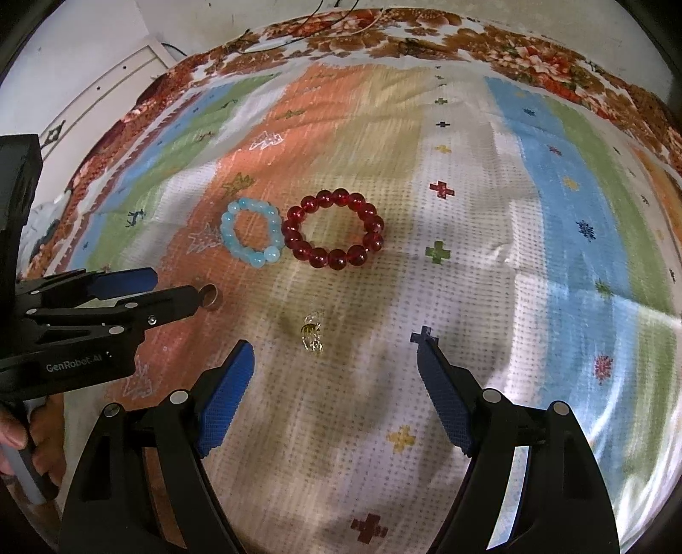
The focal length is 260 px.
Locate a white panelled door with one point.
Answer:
[106, 97]

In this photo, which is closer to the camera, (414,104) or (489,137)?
(489,137)

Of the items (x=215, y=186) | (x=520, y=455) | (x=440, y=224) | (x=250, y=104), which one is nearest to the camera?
(x=520, y=455)

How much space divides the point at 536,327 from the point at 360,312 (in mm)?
111

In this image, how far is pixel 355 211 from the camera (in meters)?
0.187

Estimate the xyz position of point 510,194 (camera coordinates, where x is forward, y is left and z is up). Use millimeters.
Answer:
(168, -135, 67)

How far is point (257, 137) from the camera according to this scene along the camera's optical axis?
0.874 ft

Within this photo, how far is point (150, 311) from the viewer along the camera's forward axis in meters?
0.103

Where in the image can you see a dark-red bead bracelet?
(318, 255)

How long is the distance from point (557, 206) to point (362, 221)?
171mm

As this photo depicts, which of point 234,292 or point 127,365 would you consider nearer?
point 127,365

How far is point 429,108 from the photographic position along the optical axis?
24.8 centimetres

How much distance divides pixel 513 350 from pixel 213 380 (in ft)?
0.495

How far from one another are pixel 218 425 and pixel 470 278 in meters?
0.151

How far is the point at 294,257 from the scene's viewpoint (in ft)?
0.586

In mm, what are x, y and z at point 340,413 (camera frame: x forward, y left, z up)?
(127, 0, -72)

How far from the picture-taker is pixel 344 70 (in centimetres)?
33.8

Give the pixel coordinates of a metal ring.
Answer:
(209, 298)

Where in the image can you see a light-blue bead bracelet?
(255, 257)

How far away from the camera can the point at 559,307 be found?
0.417ft

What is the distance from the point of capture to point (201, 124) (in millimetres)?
333
